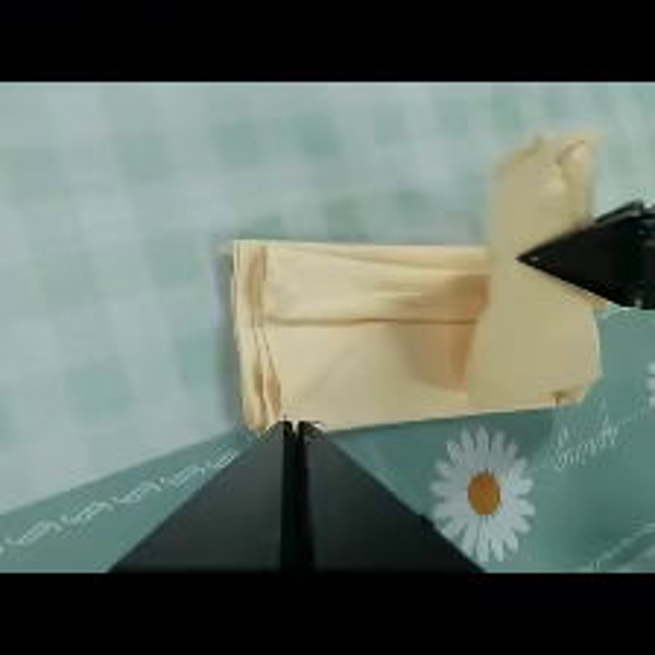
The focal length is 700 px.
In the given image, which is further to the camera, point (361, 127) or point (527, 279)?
point (361, 127)

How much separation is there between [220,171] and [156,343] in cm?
14.6

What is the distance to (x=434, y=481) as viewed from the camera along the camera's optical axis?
0.592 metres

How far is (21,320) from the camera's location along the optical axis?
45.5 centimetres

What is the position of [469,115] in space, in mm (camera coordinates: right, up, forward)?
(159, 217, 680)

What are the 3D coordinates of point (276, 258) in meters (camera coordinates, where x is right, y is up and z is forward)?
(-0.022, 0.062, 0.543)

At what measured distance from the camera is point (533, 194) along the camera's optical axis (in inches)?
18.72

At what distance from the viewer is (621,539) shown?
692 mm

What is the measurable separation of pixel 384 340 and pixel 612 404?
0.950 feet

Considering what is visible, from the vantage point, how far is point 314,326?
552mm

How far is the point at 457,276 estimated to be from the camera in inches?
23.89

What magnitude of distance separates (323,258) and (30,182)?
0.730 feet

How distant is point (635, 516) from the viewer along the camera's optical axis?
2.320 feet

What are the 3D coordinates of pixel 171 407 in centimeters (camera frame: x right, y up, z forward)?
(-9.4, -4.8, 49.4)

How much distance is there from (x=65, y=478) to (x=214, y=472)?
0.336ft

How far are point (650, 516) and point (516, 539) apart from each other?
0.618 ft

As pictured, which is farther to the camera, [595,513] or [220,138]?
[595,513]

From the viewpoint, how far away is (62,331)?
46.6cm

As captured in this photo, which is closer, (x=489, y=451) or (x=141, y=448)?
(x=141, y=448)

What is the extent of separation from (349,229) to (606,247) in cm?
21.4

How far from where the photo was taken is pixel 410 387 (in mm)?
583
